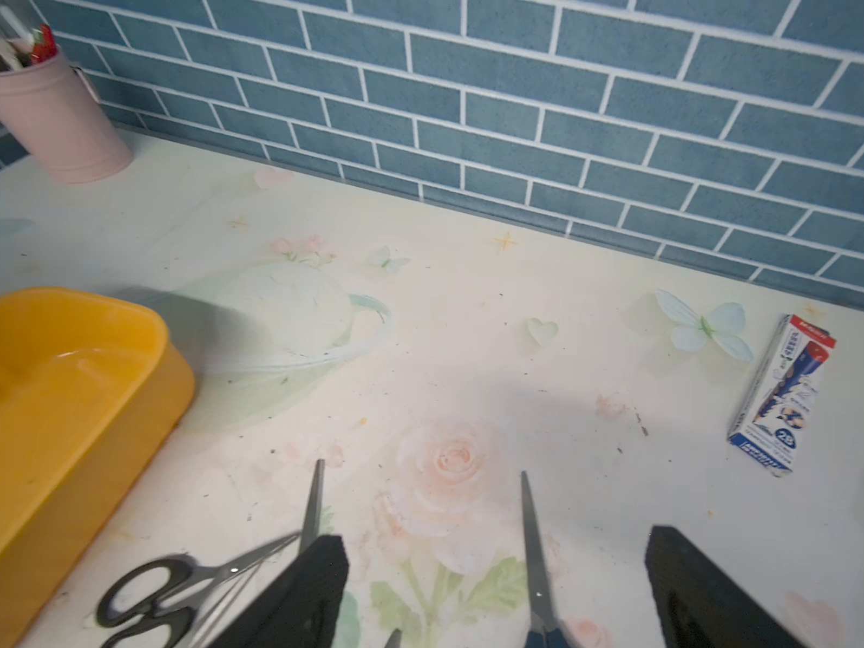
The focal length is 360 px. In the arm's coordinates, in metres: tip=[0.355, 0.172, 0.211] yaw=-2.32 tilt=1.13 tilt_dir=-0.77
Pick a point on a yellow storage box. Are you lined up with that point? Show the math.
Yellow storage box: pixel (76, 373)
Where the gripper would land if it went straight down: (472, 606)
Error right in the image ≈ -0.360 m
Error up in the image ≈ 0.152 m
Image right, in the arm's axes = (cos(yaw), sin(yaw)) = (cos(-2.32), sin(-2.32)) = (-0.681, -0.732)
Image up, in the arm's axes = (-sin(yaw), cos(yaw)) = (0.732, -0.681)
Move = error right × image right + error up × image up = -0.360 × (-0.681, -0.732) + 0.152 × (0.732, -0.681) = (0.356, 0.160) m
Goal = tip + move = (0.355, 0.172) + (0.356, 0.160) = (0.711, 0.332) m
Length of the move = √(0.356² + 0.160²) = 0.390 m
Lined up (within 0.02 m)? 0.390 ≥ 0.02, so no
